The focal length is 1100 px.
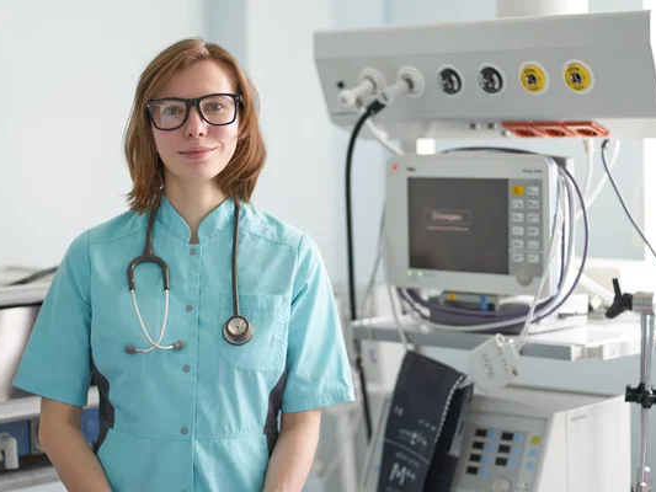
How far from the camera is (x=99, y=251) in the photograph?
161 centimetres

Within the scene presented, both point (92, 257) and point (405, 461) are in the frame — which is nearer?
point (92, 257)

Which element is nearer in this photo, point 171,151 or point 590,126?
point 171,151

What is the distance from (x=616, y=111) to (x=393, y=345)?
1.50m

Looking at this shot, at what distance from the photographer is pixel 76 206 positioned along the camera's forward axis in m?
2.84

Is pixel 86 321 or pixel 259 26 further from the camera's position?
pixel 259 26

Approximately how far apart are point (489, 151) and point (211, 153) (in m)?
0.81

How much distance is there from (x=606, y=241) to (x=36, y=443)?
5.62 ft

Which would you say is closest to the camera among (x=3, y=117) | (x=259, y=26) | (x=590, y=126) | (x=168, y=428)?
(x=168, y=428)

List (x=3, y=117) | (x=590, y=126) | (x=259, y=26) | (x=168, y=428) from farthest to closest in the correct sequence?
(x=259, y=26) > (x=3, y=117) > (x=590, y=126) > (x=168, y=428)

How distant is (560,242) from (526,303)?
0.17 m

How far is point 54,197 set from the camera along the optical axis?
9.14 feet

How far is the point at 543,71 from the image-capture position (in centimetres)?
204

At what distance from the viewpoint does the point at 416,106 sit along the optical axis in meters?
2.26

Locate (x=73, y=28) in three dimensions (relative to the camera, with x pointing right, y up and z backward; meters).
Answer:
(-0.65, 0.56, -2.81)

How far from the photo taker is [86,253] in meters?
1.61

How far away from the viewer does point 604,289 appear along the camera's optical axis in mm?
2223

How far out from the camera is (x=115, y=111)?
2.92 m

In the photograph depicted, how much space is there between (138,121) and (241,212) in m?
0.20

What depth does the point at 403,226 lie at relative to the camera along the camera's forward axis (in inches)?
90.2

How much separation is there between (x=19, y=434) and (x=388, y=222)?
854 millimetres

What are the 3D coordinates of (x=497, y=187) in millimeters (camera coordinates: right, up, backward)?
(333, 115, -2159)

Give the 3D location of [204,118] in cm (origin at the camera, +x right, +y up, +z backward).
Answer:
(-17, 18, -155)
